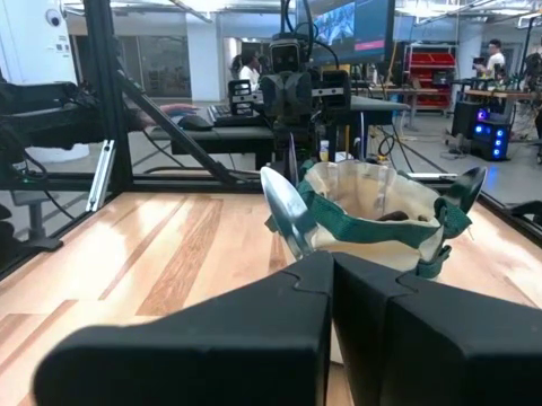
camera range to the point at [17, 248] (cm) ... 55
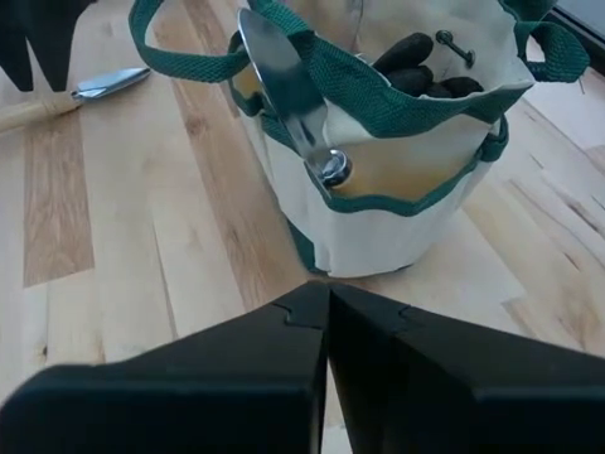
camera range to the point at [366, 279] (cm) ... 27
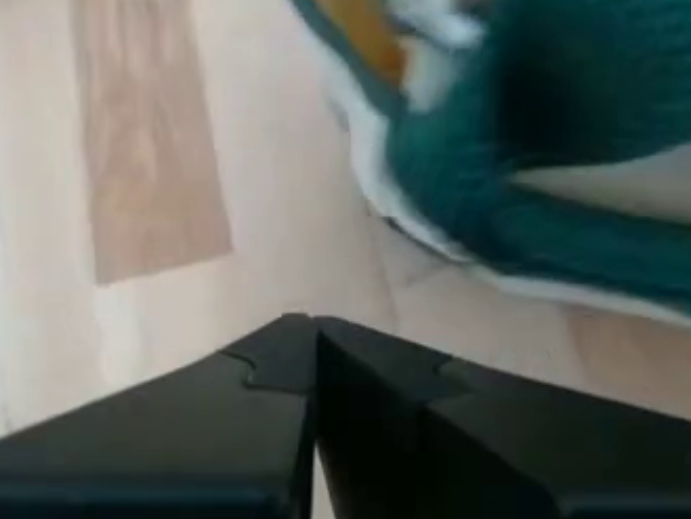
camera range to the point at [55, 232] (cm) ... 22
